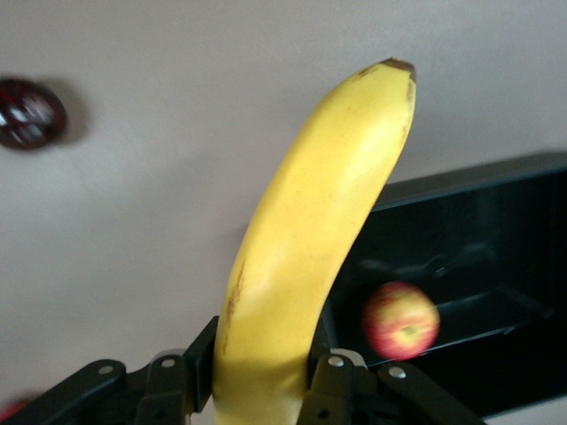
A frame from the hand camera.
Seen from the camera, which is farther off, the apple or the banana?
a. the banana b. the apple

b.

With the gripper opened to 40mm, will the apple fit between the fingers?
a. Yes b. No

b.

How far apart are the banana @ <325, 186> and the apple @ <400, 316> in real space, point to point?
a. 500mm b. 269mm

b.

